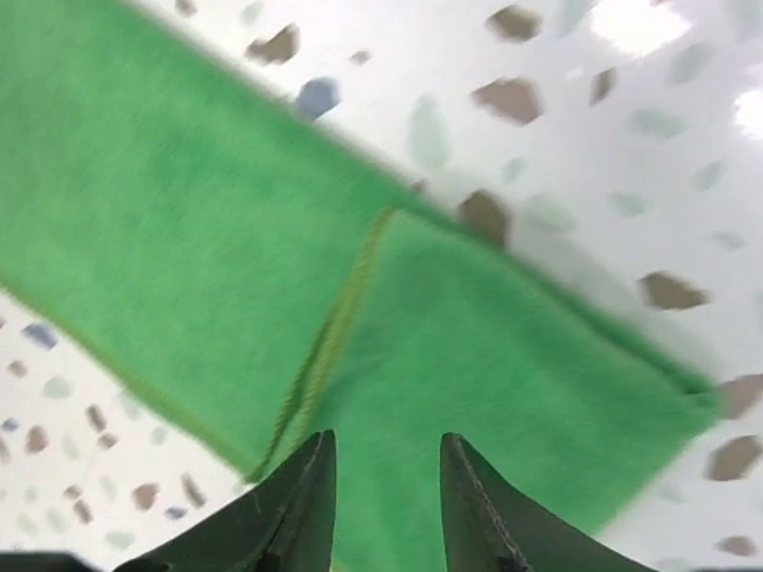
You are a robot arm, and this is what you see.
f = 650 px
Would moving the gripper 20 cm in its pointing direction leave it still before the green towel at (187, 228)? Nope
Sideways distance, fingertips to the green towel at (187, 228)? 0.079 m to the left.
